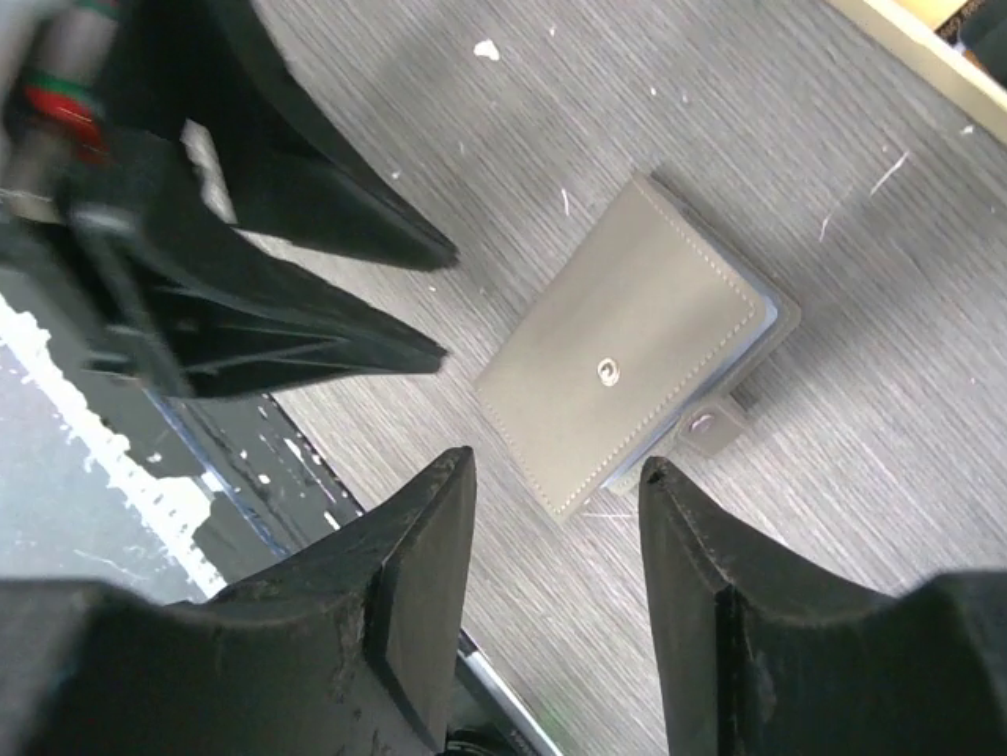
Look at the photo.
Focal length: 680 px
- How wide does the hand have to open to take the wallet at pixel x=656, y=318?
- about 10.7 cm
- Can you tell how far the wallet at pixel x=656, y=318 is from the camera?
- about 21.7 cm
